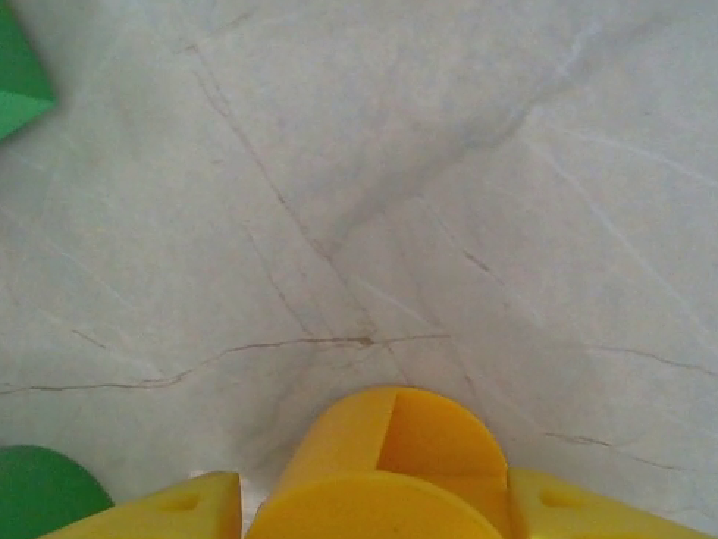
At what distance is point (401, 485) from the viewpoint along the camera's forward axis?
65mm

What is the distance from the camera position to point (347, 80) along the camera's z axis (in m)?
0.095

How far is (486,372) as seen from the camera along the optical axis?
0.099 meters

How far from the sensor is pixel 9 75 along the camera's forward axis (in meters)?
0.089

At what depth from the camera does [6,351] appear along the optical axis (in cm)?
11.0

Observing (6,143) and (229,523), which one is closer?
(229,523)

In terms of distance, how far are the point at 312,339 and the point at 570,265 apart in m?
0.046

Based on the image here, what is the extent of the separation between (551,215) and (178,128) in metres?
0.065

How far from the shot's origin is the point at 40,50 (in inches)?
3.99

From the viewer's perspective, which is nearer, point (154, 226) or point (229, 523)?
point (229, 523)

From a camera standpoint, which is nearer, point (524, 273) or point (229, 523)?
point (229, 523)

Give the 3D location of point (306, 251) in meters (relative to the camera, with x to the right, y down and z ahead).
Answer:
(-0.009, -0.003, 0.100)

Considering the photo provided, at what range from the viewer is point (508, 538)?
0.073m

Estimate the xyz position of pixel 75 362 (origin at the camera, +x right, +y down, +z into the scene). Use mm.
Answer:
(-54, 18, 109)

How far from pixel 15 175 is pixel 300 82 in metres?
0.055

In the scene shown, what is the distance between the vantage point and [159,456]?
109 mm

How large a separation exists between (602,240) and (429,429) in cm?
4.2

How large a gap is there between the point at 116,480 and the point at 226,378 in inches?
1.26

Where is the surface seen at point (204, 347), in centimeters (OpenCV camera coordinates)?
(-2.8, 1.4, 10.5)

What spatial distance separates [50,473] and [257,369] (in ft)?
0.146

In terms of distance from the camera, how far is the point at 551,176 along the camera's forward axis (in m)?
0.093
